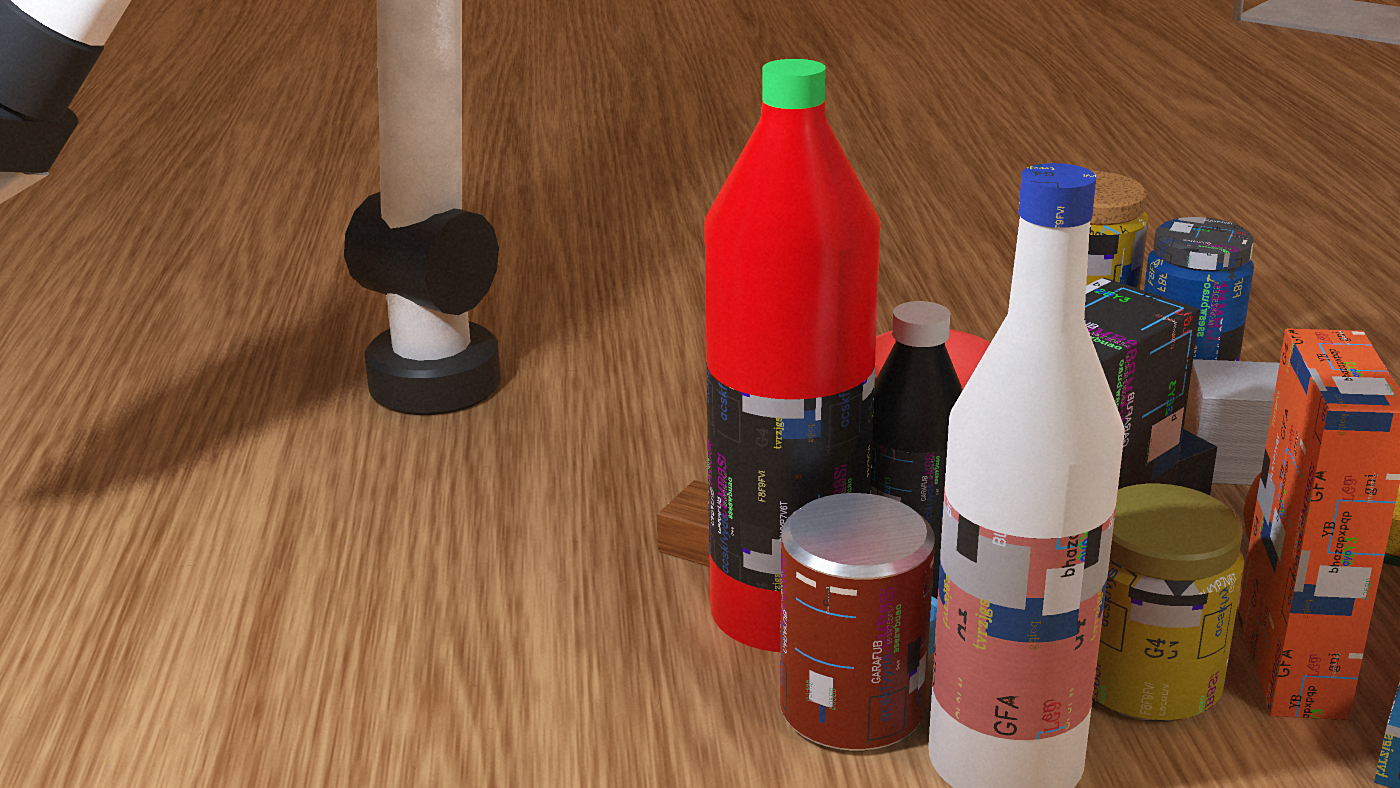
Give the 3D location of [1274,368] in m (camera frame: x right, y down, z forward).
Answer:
(0.368, -0.016, 1.027)

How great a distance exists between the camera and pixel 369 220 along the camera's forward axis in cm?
109.3

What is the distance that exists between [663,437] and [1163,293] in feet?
1.124

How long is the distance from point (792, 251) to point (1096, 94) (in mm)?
1112

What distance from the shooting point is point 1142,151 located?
62.82 inches

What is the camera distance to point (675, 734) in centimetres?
81.0

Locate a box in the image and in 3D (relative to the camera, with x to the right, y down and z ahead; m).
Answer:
(1321, 521), at (0.295, 0.061, 0.760)

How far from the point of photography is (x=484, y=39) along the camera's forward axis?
6.617 feet

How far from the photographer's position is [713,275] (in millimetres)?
795

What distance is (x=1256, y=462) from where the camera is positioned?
1009mm

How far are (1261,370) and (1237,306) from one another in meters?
0.044

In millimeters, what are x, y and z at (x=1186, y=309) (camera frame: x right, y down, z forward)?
(260, -45, 856)

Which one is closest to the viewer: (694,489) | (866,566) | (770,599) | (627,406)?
(866,566)

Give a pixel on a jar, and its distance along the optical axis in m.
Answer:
(1168, 603), 0.773 m

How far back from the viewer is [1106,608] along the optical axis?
79.3cm

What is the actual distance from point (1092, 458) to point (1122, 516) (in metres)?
0.132

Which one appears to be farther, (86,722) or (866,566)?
(86,722)

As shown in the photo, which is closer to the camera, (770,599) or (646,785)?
(646,785)

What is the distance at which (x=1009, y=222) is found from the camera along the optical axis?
143.0cm
